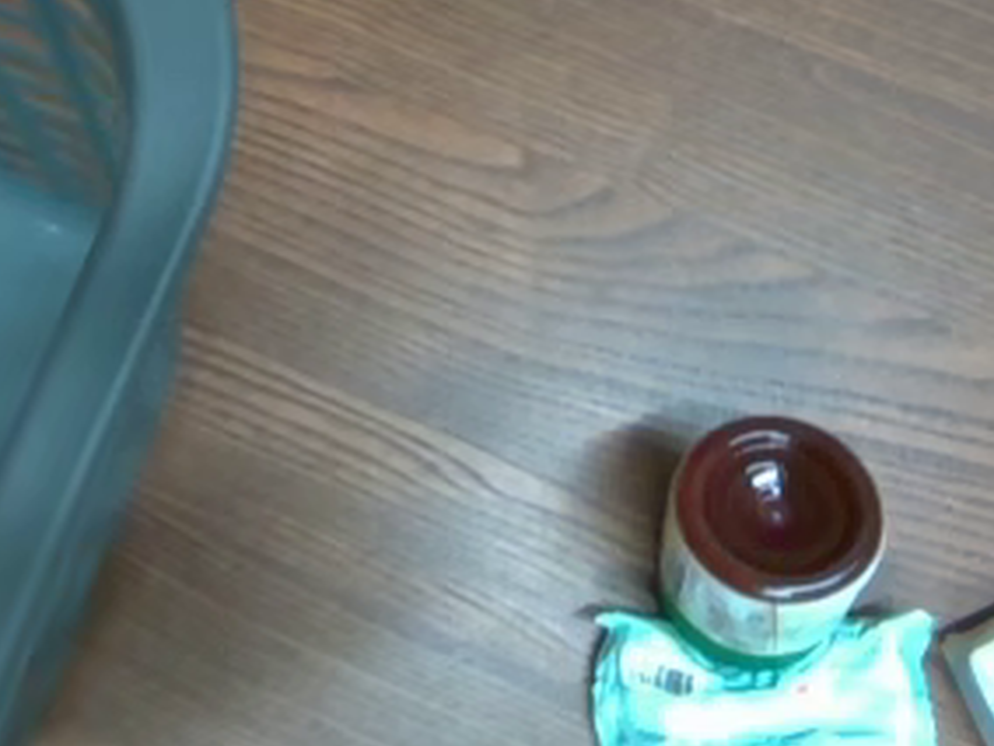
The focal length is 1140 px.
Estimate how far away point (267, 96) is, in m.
0.487
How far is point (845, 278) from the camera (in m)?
0.467
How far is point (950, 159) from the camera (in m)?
0.475
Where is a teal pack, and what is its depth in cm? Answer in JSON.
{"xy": [813, 726], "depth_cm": 40.8}
